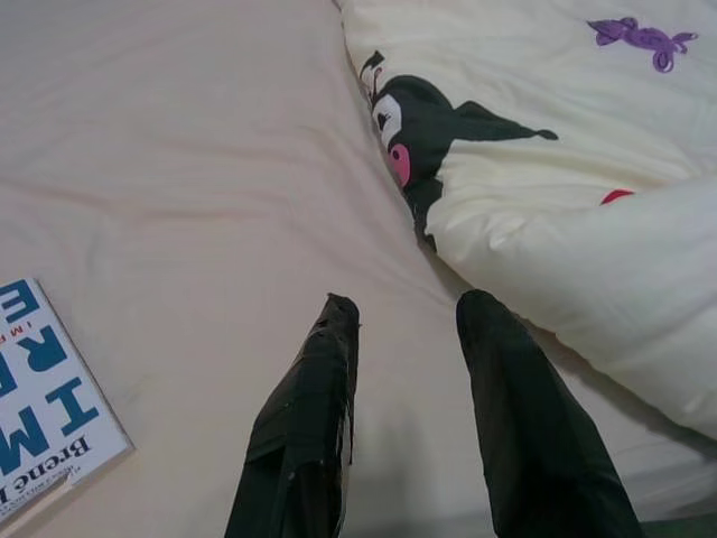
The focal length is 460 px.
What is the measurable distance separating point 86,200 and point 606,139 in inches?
19.83

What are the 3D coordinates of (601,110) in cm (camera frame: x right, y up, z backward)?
(21.4, 14.5, -41.0)

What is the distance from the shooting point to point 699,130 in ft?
1.282

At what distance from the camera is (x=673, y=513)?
0.964 feet

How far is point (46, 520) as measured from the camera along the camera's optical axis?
0.986 feet

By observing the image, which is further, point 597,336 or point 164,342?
point 164,342

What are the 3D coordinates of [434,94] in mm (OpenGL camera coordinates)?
(67, 168, -434)

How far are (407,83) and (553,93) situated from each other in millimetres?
138

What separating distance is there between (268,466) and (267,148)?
46.6 cm

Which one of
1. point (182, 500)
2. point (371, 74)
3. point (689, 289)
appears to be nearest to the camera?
point (689, 289)

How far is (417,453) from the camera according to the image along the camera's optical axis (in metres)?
0.309

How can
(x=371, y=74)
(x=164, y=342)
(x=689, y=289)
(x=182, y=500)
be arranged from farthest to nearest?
(x=371, y=74), (x=164, y=342), (x=182, y=500), (x=689, y=289)

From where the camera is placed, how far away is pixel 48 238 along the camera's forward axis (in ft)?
1.459

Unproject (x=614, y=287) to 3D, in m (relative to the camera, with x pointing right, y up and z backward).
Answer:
(0.151, -0.010, -0.274)

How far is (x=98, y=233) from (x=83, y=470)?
0.755 feet

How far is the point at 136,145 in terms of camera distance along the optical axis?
516mm

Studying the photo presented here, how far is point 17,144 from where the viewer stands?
1.743 feet

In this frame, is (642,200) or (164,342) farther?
(164,342)

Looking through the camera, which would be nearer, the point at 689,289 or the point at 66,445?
the point at 689,289

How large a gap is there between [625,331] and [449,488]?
0.148 m

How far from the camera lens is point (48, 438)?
320mm

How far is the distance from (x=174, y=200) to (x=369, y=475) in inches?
12.86

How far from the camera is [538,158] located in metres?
0.373
